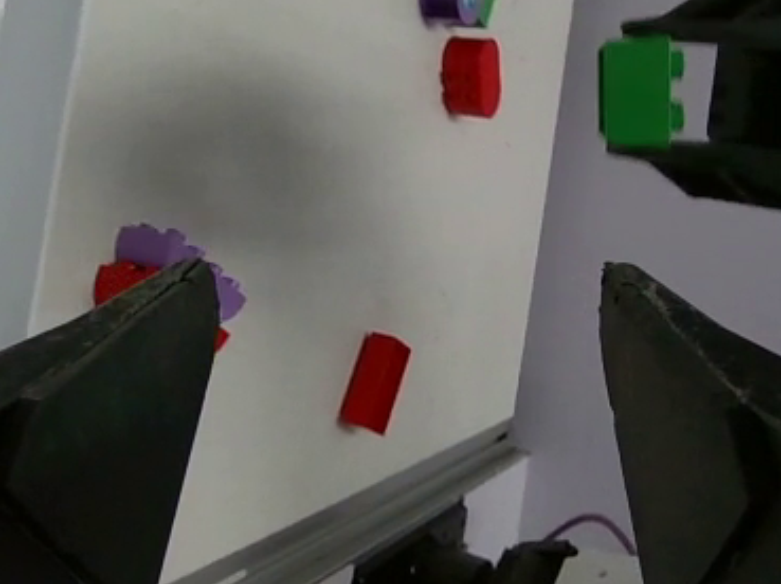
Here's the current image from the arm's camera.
<question>Would the red lego at (377, 377) have to move rightward in the image to sit directly above or below the green lego at (642, 66)?</question>
<answer>Yes.</answer>
<question>In a mirrored, selfie-style preview of this shot, which way from the green lego at (642, 66) is the red lego at (377, 377): right or left?</question>
<answer>Right.</answer>
<question>If the arm drove the camera straight at either of the green lego at (642, 66) or the red lego at (377, 377) at the same speed, which would leave more time to stop before impact?</question>
<answer>The red lego.</answer>
